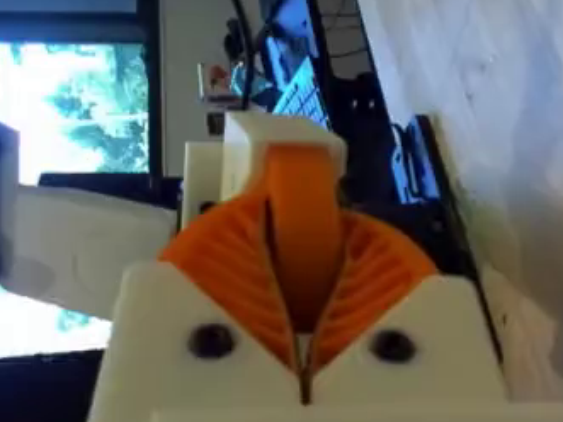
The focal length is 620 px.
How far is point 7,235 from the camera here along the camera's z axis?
1.024 ft

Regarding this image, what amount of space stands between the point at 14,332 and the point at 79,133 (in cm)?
91.5

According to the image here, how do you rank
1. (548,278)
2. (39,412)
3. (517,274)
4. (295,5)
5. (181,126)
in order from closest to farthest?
(548,278) < (517,274) < (295,5) < (39,412) < (181,126)

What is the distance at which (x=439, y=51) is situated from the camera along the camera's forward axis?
452 mm

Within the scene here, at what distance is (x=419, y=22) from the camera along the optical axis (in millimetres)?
488

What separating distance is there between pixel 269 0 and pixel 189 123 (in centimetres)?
123.4

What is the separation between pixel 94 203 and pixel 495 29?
0.839ft

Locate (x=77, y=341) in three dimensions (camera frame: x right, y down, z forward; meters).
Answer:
(-0.788, 0.501, 2.457)

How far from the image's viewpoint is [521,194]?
357 mm

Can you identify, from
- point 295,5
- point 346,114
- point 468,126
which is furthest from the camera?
point 295,5

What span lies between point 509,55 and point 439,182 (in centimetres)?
11.9

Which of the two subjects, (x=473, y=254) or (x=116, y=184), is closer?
(x=116, y=184)

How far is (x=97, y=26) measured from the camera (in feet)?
9.719

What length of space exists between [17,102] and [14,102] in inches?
0.58

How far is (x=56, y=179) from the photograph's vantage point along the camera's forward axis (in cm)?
36.6

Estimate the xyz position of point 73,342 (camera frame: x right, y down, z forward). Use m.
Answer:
(-0.799, 0.506, 2.451)

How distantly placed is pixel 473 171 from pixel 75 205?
0.831 ft

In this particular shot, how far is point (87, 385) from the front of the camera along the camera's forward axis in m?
2.003

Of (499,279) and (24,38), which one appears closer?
(499,279)

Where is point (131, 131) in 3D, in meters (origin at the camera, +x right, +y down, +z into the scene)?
(-0.687, -0.366, 2.856)

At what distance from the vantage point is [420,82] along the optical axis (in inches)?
19.37

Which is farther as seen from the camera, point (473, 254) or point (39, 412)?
point (39, 412)

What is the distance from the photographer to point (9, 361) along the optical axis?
1.984 m
